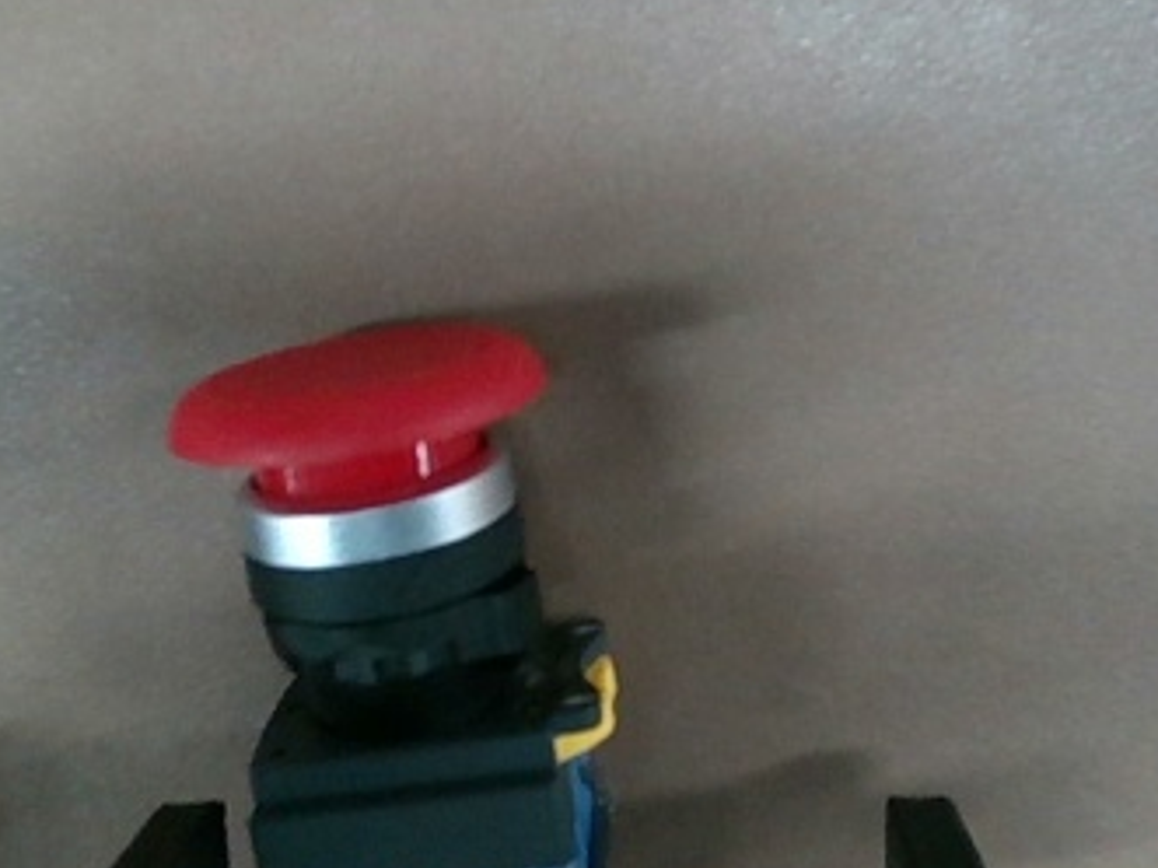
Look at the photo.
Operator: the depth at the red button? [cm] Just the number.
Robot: 13.5
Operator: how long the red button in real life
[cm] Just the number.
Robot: 3.7
